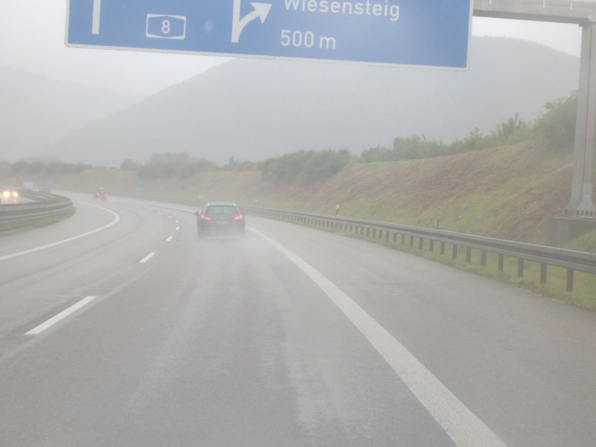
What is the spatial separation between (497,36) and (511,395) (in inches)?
382

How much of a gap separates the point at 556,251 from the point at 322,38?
8.58m

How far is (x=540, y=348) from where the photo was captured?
118 ft

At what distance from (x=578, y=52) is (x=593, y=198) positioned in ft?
12.9

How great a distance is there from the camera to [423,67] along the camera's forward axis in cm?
3622

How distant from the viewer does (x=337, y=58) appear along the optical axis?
36102mm

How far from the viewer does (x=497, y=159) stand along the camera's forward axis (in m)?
36.4

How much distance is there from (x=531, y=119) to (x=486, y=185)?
2.15m

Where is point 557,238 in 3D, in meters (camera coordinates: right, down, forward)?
(7.04, 0.39, 36.06)

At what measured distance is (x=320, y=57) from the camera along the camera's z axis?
36074 millimetres

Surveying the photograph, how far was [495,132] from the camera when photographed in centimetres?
3633

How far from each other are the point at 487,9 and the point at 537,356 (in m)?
9.49

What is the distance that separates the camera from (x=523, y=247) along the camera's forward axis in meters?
36.3

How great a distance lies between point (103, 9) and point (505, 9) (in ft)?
35.7

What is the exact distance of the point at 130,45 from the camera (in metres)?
35.8

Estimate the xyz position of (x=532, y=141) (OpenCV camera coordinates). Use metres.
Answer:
(6.40, -2.22, 36.22)

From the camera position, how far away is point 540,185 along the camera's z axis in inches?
1425

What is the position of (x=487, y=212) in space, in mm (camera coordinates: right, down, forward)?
(5211, -307, 36409)
